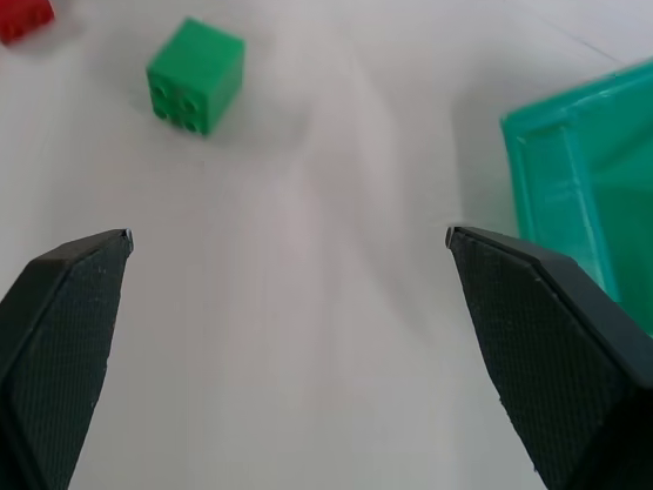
the green block near <195, 75> width, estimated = 4 centimeters
the green block near <195, 75> distance to camera = 20 centimeters
